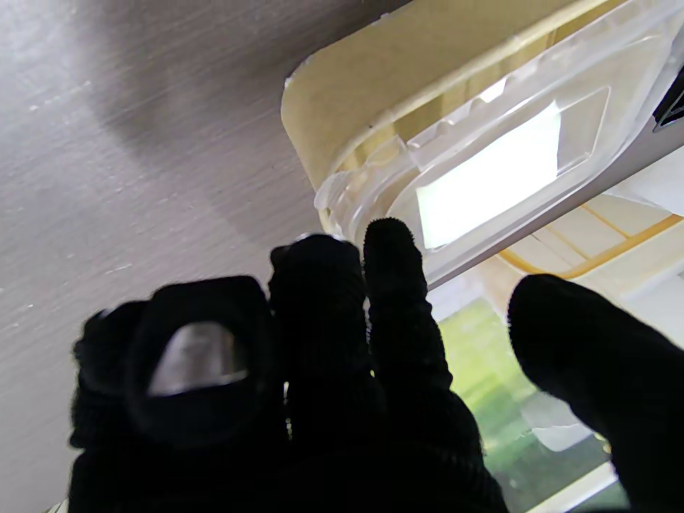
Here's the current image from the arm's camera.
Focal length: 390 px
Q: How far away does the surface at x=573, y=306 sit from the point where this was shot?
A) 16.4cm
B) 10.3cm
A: B) 10.3cm
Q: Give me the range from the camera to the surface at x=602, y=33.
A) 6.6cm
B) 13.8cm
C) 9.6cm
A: B) 13.8cm
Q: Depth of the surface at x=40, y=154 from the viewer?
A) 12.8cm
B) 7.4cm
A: A) 12.8cm
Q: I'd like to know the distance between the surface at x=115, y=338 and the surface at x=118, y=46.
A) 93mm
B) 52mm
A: A) 93mm
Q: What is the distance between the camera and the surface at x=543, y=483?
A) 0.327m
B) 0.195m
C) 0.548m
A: A) 0.327m
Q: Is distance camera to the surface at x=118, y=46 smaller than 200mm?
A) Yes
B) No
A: A) Yes
